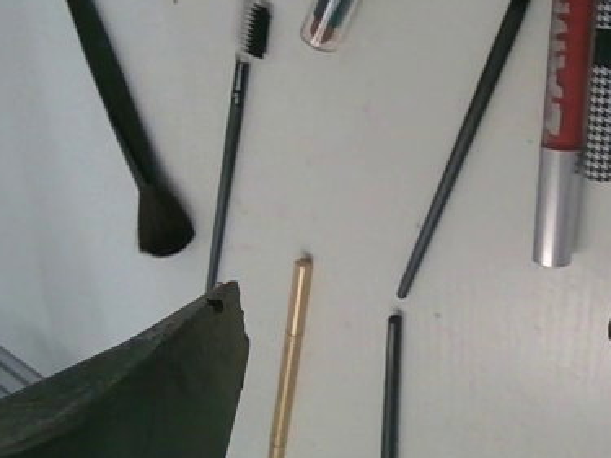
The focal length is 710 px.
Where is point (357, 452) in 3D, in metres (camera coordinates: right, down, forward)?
(0.026, 0.107, 0.340)

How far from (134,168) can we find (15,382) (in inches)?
14.19

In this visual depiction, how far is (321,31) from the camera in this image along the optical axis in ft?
0.890

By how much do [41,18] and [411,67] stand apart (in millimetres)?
301

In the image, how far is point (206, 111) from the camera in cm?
36.1

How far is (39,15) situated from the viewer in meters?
0.470

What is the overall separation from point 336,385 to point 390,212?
0.328 ft

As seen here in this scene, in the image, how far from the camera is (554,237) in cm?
21.6

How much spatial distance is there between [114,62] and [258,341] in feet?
0.568

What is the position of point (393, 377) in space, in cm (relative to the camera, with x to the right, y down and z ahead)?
(3.9, 6.4, 30.3)

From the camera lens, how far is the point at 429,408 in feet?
0.967

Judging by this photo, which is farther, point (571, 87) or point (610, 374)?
point (610, 374)

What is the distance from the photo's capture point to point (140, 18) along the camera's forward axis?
385 millimetres

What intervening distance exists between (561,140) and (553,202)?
20 millimetres

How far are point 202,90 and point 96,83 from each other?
0.271 feet

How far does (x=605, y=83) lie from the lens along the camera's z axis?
19.2cm

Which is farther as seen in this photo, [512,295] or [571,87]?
[512,295]

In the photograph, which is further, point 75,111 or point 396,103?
point 75,111

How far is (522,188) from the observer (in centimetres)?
23.2

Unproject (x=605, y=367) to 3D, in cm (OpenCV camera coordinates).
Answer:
(10.1, 4.7, 22.4)

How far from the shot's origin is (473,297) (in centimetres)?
26.1

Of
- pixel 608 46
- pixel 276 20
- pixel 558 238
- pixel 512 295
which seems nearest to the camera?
pixel 608 46

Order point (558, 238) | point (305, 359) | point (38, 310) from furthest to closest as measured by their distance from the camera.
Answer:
1. point (38, 310)
2. point (305, 359)
3. point (558, 238)
